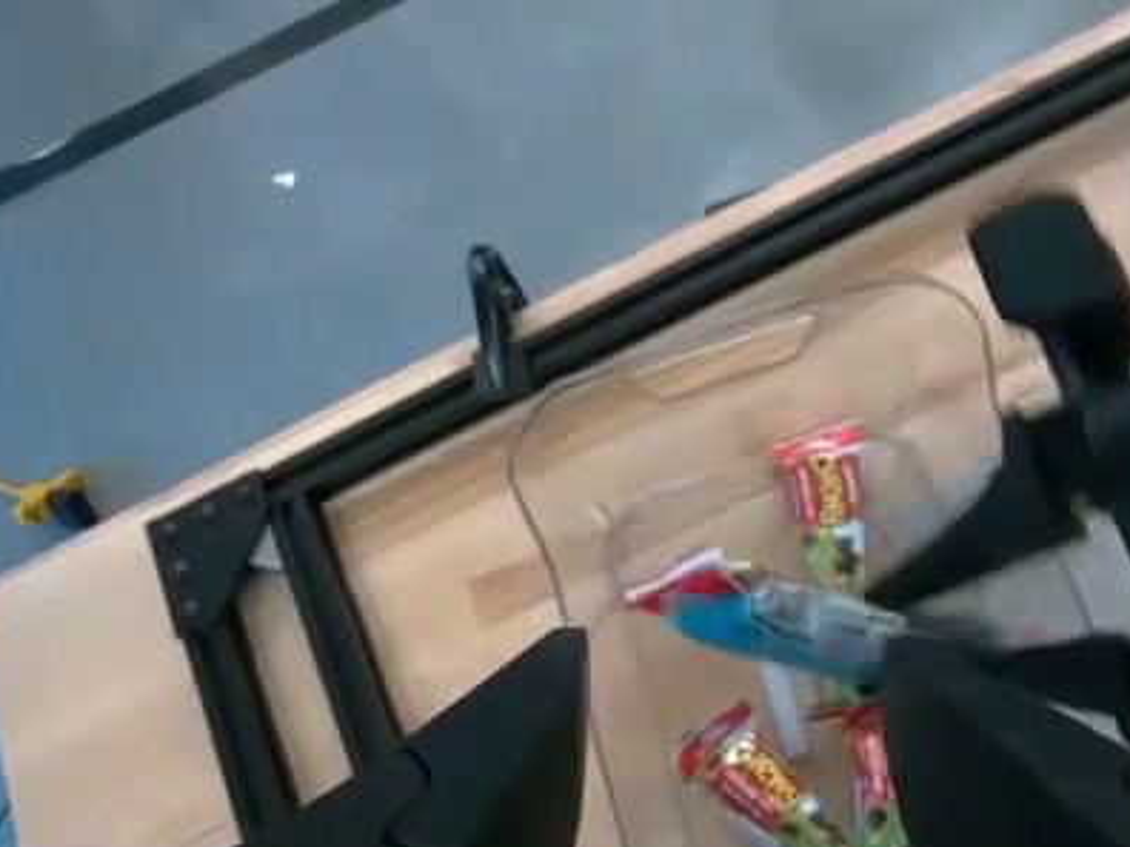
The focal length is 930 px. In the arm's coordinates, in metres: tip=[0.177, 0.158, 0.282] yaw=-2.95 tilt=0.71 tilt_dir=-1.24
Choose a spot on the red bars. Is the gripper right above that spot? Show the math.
Red bars: at (823, 474)
Spot straight below the gripper: (779, 808)
Gap right in the image ≈ 0.024 m
Gap up in the image ≈ 0.135 m
Image right, in the arm's axes = (cos(yaw), sin(yaw)) = (cos(-2.95), sin(-2.95)) = (-0.982, -0.190)
Image up, in the arm's axes = (-sin(yaw), cos(yaw)) = (0.190, -0.982)
Move = gap right × image right + gap up × image up = 0.024 × (-0.982, -0.190) + 0.135 × (0.190, -0.982) = (0.002, -0.137) m
New position = tip + move = (0.177, 0.158) + (0.002, -0.137) = (0.179, 0.021) m
Distance to move = √(0.002² + (-0.137)²) = 0.137 m
Lined up (within 0.02 m)? 0.137 ≥ 0.02, so no
